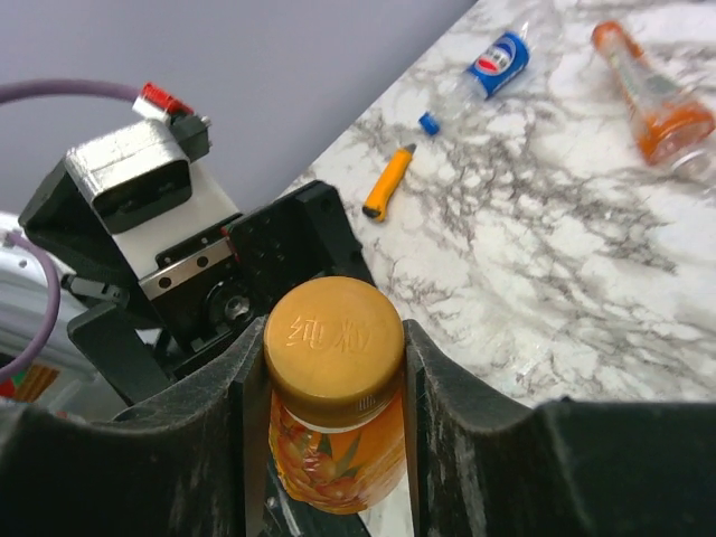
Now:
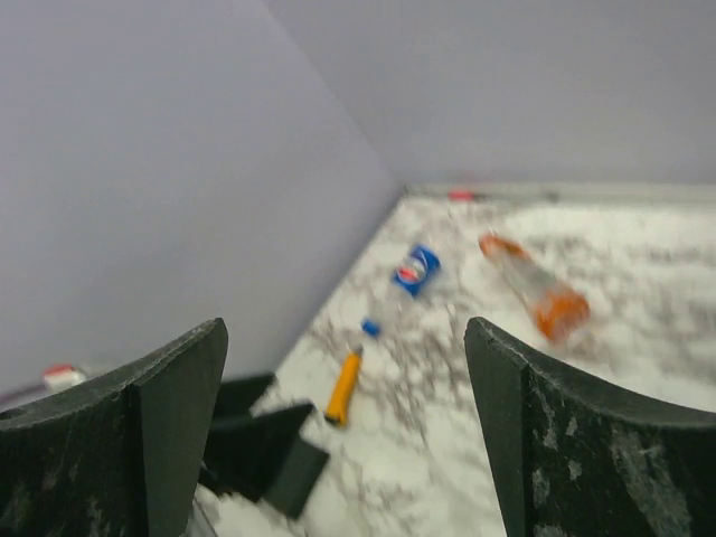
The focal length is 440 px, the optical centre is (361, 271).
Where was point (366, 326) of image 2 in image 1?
[423, 122]
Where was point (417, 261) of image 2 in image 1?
[503, 51]
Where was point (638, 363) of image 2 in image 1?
out of view
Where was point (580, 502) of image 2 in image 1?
on the gripper
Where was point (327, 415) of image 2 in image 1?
[364, 208]
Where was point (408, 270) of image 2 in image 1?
[490, 60]
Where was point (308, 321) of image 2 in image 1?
[354, 117]
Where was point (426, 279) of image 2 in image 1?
[508, 76]
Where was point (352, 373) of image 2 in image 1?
[400, 170]
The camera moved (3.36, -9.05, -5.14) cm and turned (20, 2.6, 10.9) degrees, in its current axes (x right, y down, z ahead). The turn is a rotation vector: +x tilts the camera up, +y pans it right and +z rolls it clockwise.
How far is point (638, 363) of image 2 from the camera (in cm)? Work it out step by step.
Match in image 1: out of view, so can't triangulate
Estimated depth ≈ 47.5 cm
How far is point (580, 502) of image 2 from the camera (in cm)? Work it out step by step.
Match in image 1: it moves with the camera, so can't triangulate
Estimated depth ≈ 7.2 cm
